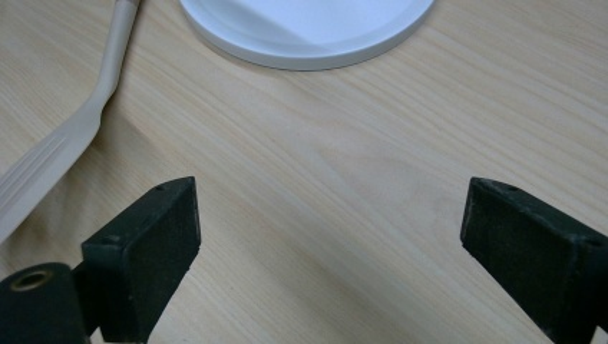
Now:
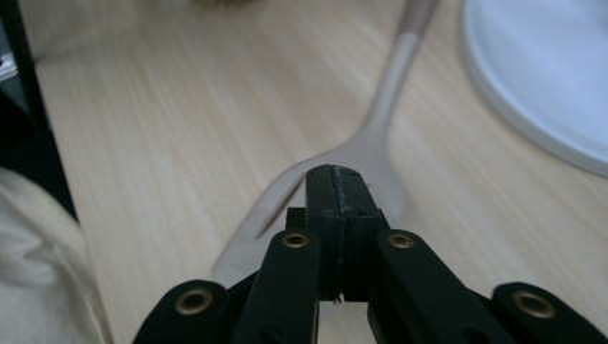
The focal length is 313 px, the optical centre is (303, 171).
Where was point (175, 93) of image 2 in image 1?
out of view
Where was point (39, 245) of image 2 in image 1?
out of view
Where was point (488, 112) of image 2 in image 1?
[207, 46]
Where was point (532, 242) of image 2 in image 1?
[253, 137]
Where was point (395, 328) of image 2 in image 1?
on the gripper
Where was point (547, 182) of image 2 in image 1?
[259, 86]
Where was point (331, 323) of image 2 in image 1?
hidden
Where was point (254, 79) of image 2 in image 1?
out of view
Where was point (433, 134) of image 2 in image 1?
[162, 79]
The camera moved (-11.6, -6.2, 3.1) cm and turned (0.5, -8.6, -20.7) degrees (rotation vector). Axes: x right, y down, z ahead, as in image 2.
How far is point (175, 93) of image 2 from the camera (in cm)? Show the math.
In image 1: out of view, so can't triangulate
Estimated depth ~ 21.2 cm
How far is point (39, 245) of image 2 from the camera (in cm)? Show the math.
In image 1: out of view, so can't triangulate
Estimated depth ~ 18.8 cm
